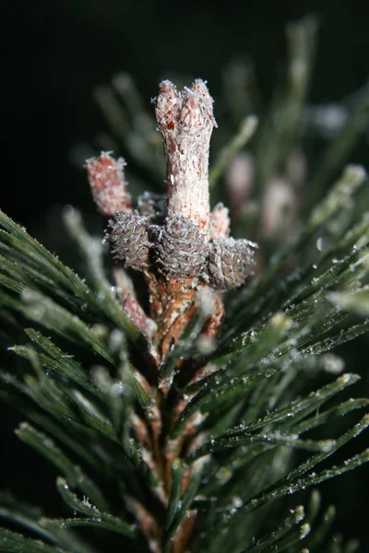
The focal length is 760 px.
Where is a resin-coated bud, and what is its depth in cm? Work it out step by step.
Pixel: (187, 149)
Edge pixels: (182, 90), (206, 234)
Span in the image = √((206 - 182)² + (234 - 90)²) = 146 px
Actual span ≈ 2.1 cm
Distance from the camera = focal length × actual span / span in the image = 760 × 2.1 / 146 = 10.9 cm
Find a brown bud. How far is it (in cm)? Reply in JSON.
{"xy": [108, 184], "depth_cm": 12.4}
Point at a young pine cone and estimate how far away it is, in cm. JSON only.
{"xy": [180, 247], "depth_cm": 11.0}
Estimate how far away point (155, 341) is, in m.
0.12
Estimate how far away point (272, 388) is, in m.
0.13
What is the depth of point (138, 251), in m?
0.11
